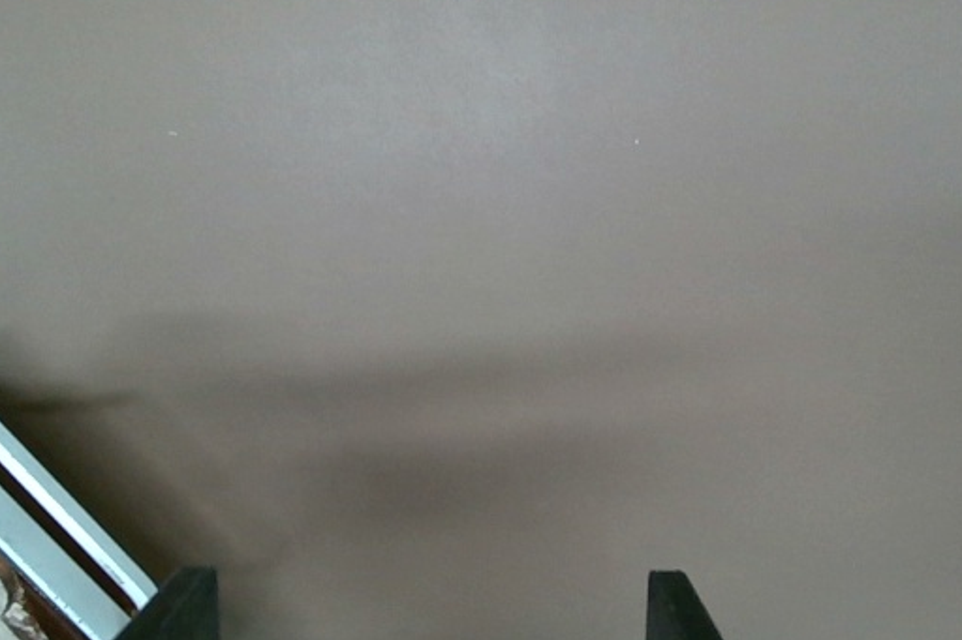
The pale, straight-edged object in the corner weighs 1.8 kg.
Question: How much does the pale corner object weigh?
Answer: 1.8 kg

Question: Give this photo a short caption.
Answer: Gripper over a bare grey surface

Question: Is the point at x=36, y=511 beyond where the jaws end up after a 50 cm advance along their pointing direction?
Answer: no

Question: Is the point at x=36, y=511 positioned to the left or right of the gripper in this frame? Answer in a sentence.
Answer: To center on the point at x=36, y=511, the arm must translate left.

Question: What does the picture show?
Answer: A mostly bare grey-brown surface with soft shadows, two dark gripper tips at the bottom edge, and part of a pale, silvery-edged object in the lower left corner.

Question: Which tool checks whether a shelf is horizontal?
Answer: A spirit level

